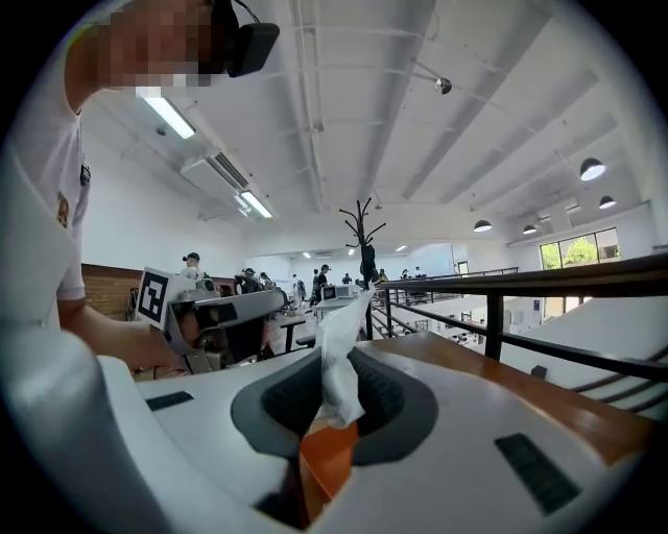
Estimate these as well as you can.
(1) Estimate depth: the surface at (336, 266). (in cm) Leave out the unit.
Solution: 616.2
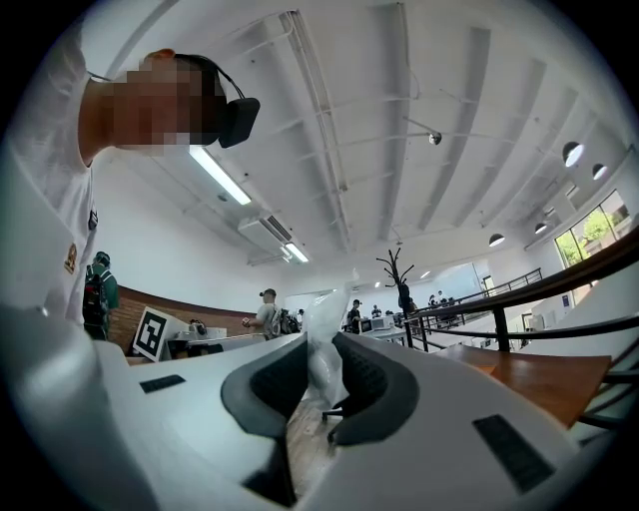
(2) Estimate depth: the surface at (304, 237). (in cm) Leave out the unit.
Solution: 503.1
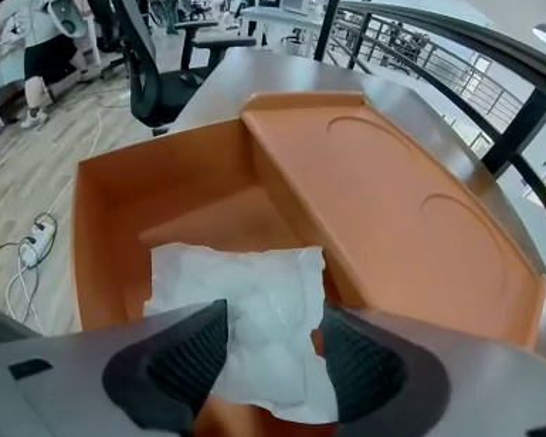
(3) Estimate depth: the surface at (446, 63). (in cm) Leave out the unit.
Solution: 469.0
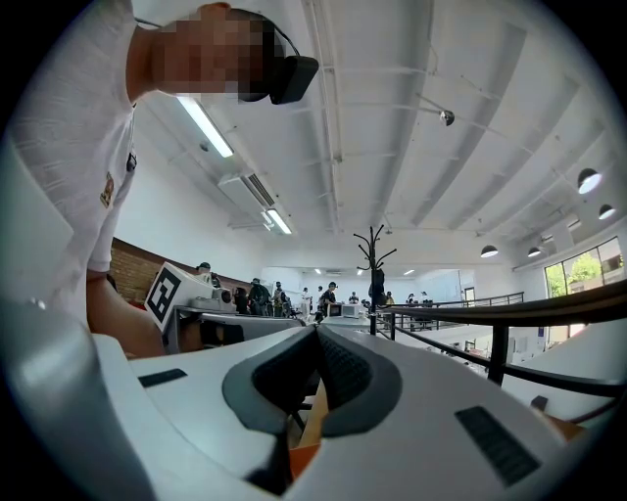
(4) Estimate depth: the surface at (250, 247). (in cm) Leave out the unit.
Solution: 540.4
